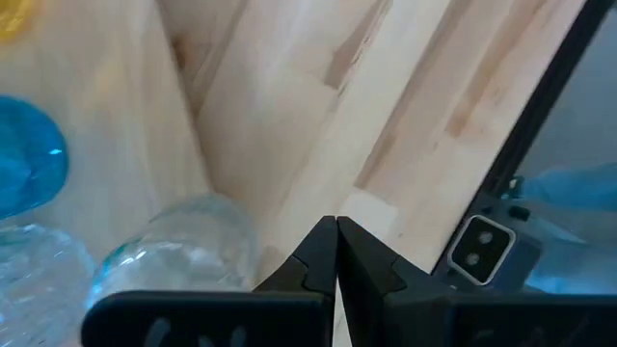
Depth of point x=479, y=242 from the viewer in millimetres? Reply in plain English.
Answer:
About 228 millimetres from the camera.
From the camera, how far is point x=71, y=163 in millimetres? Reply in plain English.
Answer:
Depth: 174 millimetres.
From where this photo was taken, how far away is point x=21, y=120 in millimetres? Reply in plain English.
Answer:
It's roughly 150 millimetres from the lens.
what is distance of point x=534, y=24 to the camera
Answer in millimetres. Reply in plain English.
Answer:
Point x=534, y=24 sits about 236 millimetres away.
